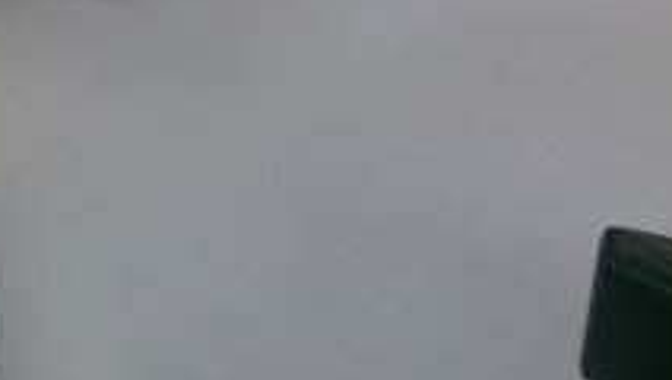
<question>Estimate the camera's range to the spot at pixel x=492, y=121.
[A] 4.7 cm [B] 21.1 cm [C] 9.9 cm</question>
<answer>[B] 21.1 cm</answer>
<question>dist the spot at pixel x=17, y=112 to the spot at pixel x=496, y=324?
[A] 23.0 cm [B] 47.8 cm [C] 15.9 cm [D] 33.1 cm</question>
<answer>[C] 15.9 cm</answer>
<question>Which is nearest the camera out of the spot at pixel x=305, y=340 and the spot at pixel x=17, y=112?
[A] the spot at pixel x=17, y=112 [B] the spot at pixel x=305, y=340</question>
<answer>[B] the spot at pixel x=305, y=340</answer>
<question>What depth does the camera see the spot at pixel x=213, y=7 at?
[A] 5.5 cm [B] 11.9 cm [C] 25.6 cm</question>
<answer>[C] 25.6 cm</answer>
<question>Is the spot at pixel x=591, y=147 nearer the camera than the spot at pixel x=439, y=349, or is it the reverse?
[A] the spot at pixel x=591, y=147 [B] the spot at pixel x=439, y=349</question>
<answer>[B] the spot at pixel x=439, y=349</answer>
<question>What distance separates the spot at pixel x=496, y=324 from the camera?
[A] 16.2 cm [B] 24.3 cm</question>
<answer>[A] 16.2 cm</answer>
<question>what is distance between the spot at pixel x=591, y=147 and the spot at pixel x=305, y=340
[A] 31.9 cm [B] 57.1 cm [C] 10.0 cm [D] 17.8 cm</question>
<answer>[C] 10.0 cm</answer>
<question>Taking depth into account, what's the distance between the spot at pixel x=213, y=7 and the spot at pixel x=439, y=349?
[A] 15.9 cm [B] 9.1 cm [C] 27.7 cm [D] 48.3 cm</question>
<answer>[A] 15.9 cm</answer>
